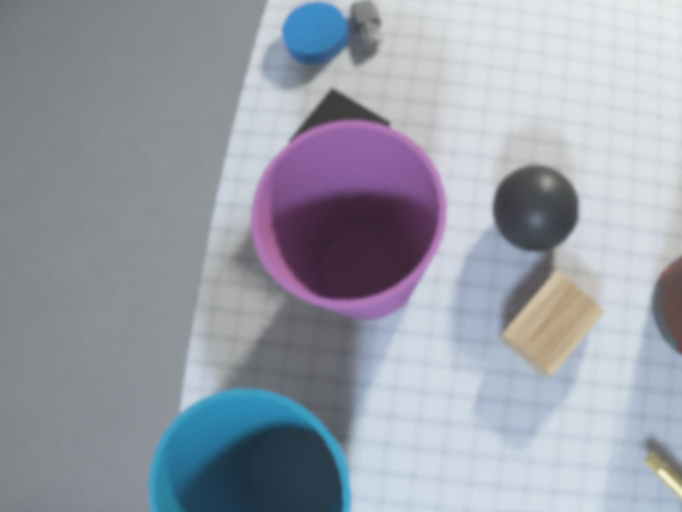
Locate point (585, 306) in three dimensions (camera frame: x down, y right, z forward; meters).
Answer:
(0.026, 0.132, 0.342)

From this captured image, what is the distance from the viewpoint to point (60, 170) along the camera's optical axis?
58.33 inches

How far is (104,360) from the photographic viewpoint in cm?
135.3

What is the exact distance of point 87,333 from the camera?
137.3 centimetres

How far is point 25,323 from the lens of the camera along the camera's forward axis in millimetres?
1400

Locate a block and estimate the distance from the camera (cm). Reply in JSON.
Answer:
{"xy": [552, 325], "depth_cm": 34.2}

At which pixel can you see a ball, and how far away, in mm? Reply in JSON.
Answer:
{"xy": [536, 207], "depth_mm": 335}

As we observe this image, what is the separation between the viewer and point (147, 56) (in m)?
1.527

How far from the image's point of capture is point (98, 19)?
5.188 ft

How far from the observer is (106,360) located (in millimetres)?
1353

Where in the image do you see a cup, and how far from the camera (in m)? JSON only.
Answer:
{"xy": [251, 494], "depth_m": 0.356}

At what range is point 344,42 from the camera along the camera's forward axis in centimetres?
42.0
